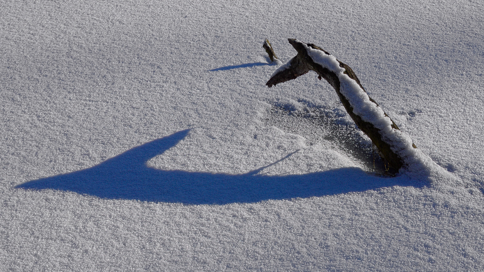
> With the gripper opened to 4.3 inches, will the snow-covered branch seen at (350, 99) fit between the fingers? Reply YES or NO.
YES
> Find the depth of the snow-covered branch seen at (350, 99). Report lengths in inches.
37.0 inches
